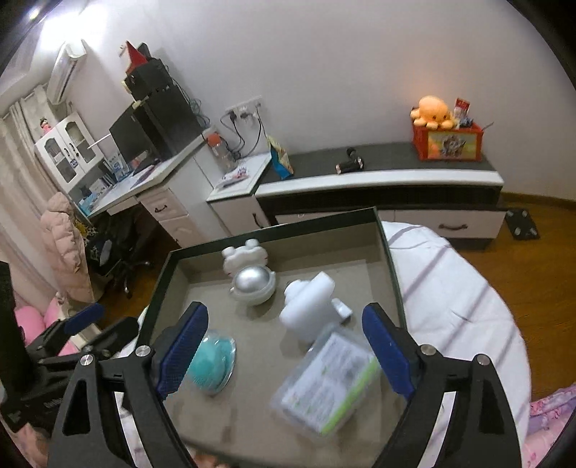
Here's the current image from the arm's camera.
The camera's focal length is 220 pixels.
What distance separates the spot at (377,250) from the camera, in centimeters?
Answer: 22.8 cm
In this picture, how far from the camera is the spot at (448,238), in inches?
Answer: 33.7 in
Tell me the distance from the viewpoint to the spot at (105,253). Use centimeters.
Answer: 138.6 cm
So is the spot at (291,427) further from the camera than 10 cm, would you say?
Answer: yep
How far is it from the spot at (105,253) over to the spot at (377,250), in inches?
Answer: 76.6 in
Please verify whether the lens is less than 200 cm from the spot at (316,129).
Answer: yep
